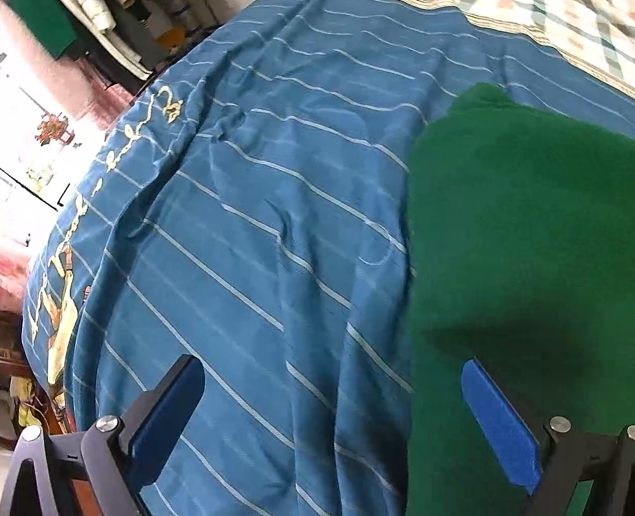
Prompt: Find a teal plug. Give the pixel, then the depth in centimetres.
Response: not in the image

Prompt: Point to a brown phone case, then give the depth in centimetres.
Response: brown phone case not found

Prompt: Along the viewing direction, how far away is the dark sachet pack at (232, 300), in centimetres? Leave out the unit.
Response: dark sachet pack not found

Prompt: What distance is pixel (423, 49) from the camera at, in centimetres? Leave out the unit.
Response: 31.6

